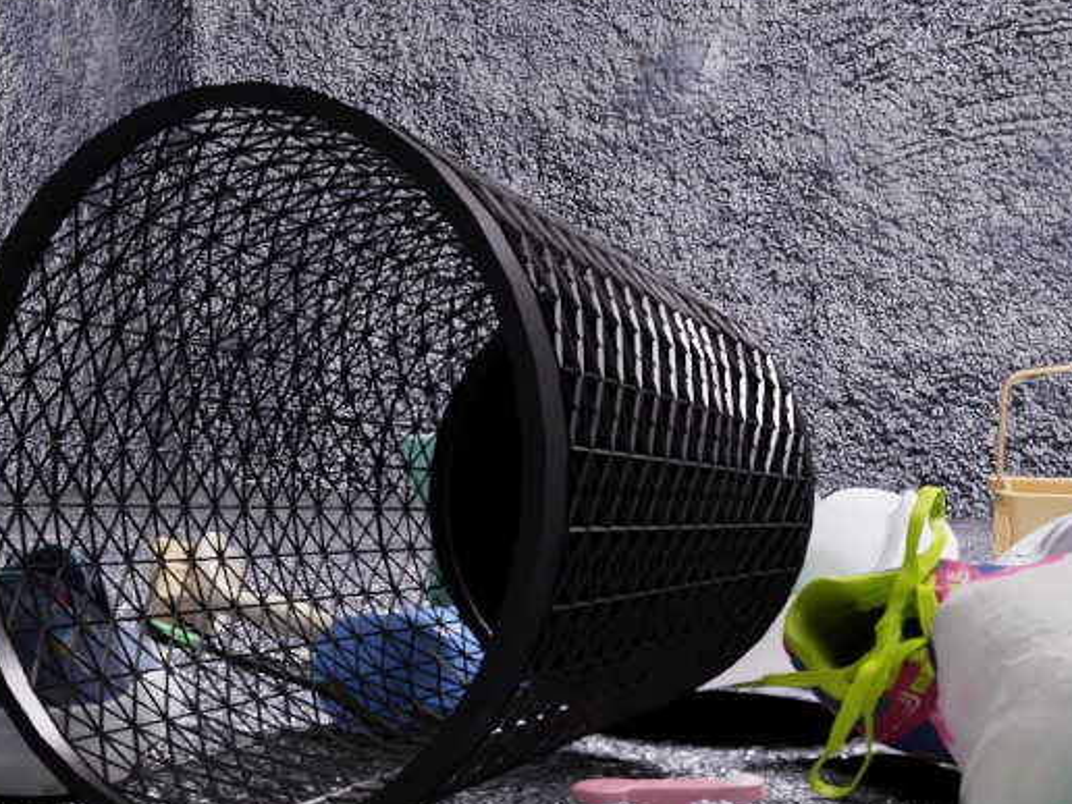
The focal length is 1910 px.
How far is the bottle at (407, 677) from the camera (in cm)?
80.9
